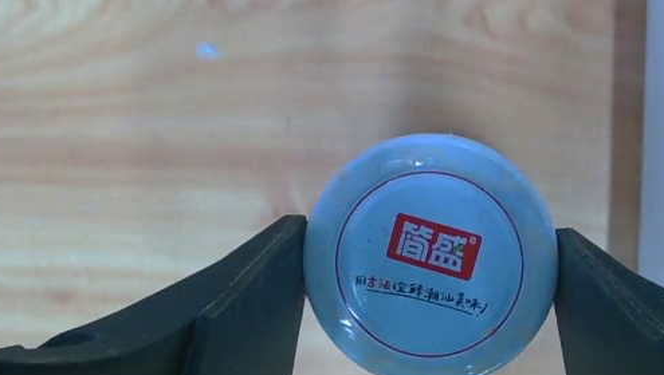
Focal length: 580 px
By what amount is the surface at (67,102) deeper than the surface at (597,135)?
Around 4.7 cm deeper.

What's the depth to the surface at (314,10)?
23.3 cm or so.

Depth comparison between the surface at (655,86) and the surface at (305,123): which is farther?
I'd go with the surface at (305,123).

what depth is the surface at (277,102) at
It's 24.0 cm away.

Less than 40 cm between the lens and the surface at (228,168)?
yes

If you stretched a string from the surface at (305,123) straight to the surface at (277,102), how long would it be?
Looks like 1.4 cm.

